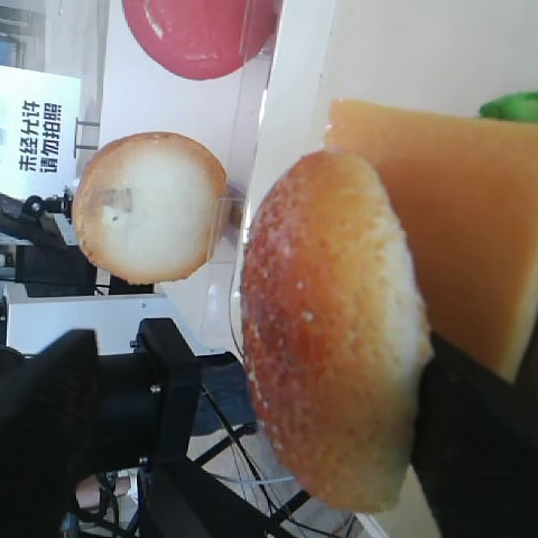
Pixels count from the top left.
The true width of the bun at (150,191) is 82 mm.
